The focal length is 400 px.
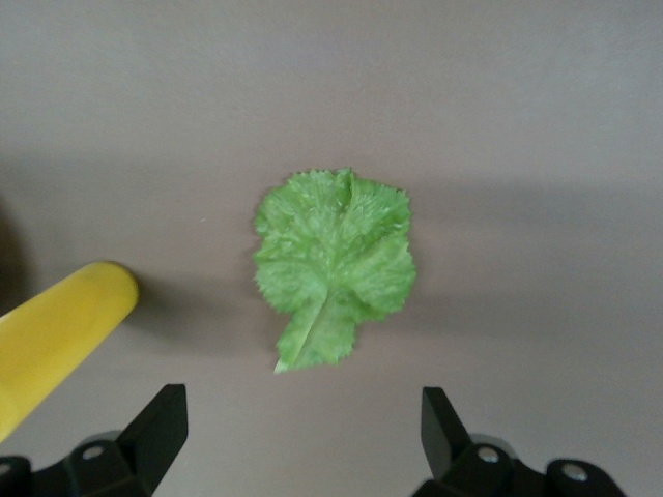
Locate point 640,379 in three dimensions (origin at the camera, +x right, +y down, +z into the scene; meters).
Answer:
(0.264, 0.112, 0.342)

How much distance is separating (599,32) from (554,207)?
11.6 centimetres

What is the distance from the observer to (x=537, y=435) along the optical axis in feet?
1.18

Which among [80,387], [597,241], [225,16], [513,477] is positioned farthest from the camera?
[80,387]

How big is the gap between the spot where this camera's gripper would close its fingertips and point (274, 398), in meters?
0.20

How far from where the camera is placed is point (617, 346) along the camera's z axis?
33.2 cm

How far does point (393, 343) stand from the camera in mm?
329

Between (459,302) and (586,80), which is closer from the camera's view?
(586,80)

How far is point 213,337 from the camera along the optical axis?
0.33 meters

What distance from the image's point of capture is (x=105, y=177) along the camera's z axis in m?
0.28

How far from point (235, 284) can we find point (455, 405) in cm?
21.6

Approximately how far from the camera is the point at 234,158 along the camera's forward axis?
281 millimetres

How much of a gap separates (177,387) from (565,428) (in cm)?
35.9

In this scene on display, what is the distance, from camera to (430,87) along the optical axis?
0.27m

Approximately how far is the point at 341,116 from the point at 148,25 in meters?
0.14

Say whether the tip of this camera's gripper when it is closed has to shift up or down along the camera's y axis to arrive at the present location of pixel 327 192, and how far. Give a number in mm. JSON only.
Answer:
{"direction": "up", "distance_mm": 100}

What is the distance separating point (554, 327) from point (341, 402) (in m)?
0.19

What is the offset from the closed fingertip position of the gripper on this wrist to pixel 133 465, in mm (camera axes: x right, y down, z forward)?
(-46, 1, -51)

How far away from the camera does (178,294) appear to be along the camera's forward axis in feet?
1.03

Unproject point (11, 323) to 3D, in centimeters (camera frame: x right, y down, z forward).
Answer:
(-16.8, 3.8, 20.7)

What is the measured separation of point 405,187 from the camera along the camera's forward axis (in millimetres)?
289

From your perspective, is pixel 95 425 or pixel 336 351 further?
pixel 95 425

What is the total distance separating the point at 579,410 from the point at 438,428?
30.9 cm

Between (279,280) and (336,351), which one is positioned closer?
(279,280)

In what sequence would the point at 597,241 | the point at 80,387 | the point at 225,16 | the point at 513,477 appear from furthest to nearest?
the point at 80,387, the point at 597,241, the point at 225,16, the point at 513,477

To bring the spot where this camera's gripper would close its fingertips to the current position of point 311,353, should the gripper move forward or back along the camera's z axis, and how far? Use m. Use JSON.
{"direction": "forward", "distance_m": 0.146}

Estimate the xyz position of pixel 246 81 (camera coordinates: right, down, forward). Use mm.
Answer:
(-58, -112, 265)
